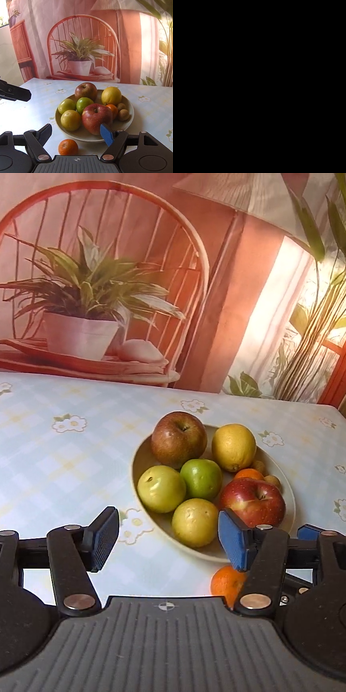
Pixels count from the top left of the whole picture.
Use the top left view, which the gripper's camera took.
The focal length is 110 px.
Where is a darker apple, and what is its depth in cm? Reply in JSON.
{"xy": [86, 90], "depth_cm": 28.6}
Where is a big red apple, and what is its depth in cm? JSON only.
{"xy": [96, 118], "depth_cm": 19.3}
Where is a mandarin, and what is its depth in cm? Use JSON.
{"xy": [68, 147], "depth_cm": 17.8}
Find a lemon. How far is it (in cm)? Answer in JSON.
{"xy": [111, 96], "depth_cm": 25.9}
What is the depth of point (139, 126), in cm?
22.1
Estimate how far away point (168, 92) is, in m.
0.31
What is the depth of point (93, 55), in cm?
51.1
